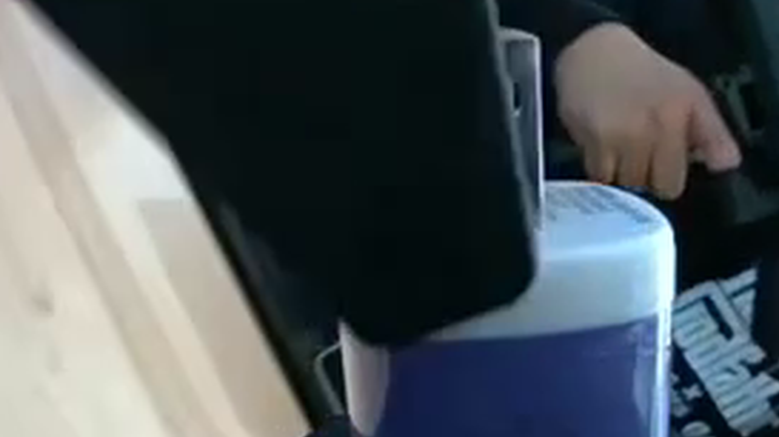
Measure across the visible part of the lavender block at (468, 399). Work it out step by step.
Real size ≈ 2.7 cm
Opposite edges: (352, 399), (669, 399)
Apparent size = 669 - 352 = 317 px
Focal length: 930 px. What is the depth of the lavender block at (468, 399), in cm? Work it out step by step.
Depth = focal length × real size / apparent size = 930 × 2.7 / 317 = 7.9 cm
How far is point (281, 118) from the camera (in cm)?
5.4
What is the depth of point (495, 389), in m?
0.07
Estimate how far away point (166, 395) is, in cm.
40.0
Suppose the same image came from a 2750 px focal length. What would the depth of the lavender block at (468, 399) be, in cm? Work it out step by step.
Depth = focal length × real size / apparent size = 2750 × 2.7 / 317 = 23.4 cm
